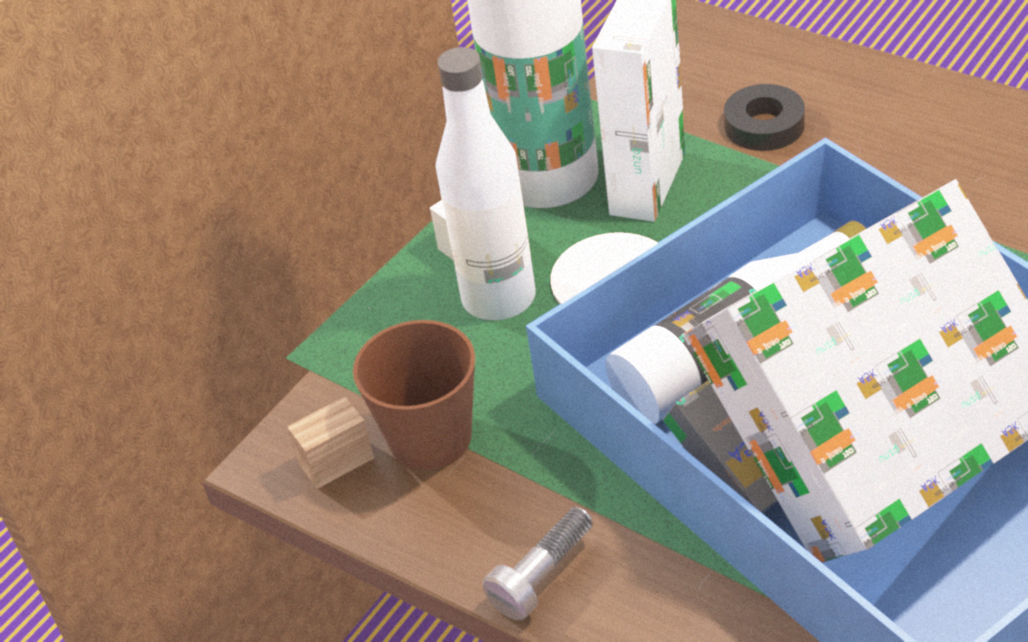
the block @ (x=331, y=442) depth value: 1.25 meters.
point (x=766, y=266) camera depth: 1.29 meters.
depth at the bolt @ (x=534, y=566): 1.16 meters.
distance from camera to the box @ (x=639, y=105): 1.35 meters.
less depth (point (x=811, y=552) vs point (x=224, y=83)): Point (x=811, y=552).
